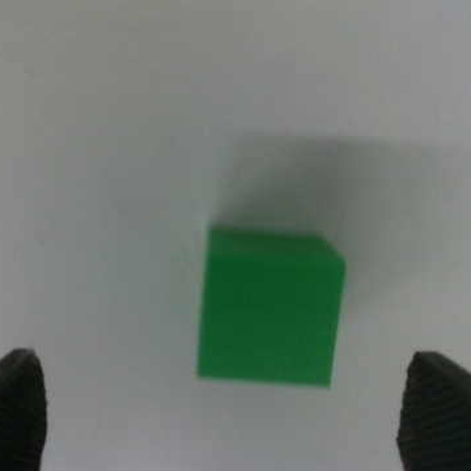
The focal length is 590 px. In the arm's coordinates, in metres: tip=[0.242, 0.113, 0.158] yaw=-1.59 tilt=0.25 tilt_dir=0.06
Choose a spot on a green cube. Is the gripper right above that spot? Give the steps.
Green cube: pixel (271, 306)
Where the gripper would land: (213, 311)
Error right in the picture ~ 0.019 m
Error up in the picture ~ 0.001 m
Picture right, in the arm's axes = (cos(yaw), sin(yaw)) = (cos(-1.59), sin(-1.59)) = (-0.019, -1.000)
Picture up, in the arm's axes = (-sin(yaw), cos(yaw)) = (1.000, -0.019)
Move = error right * picture right + error up * picture up = 0.019 * (-0.019, -1.000) + 0.001 * (1.000, -0.019) = (0.001, -0.019) m
New position = tip + move = (0.242, 0.113) + (0.001, -0.019) = (0.243, 0.094) m
Length of the move = sqrt(0.001**2 + (-0.019)**2) = 0.019 m
Lined up (within 0.02 m)? 0.019 < 0.02, so yes
